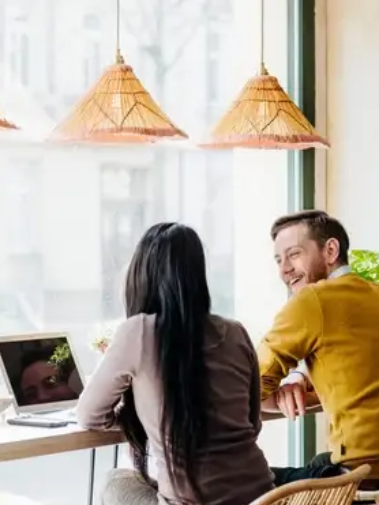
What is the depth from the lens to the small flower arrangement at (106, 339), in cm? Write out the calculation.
Edge pixels: (115, 320), (98, 353)
Actual size across the line of sight ≈ 10.4 cm
Size in the image = √((115 - 98)² + (353 - 320)²) = 37 px
Focal length ≈ 1290 px
Distance = focal length · actual size / size in the image = 1290 · 10.4 / 37 = 362.6 cm
